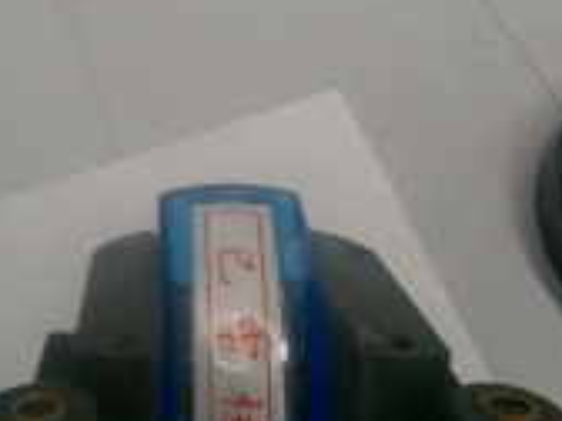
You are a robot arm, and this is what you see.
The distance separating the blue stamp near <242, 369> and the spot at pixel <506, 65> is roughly 11.8 centimetres.
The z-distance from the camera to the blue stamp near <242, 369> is 8.1 centimetres.
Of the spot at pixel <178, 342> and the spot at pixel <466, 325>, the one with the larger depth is the spot at pixel <466, 325>.
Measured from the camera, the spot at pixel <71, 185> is 15.3 centimetres away.
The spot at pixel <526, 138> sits 16.6 centimetres from the camera.
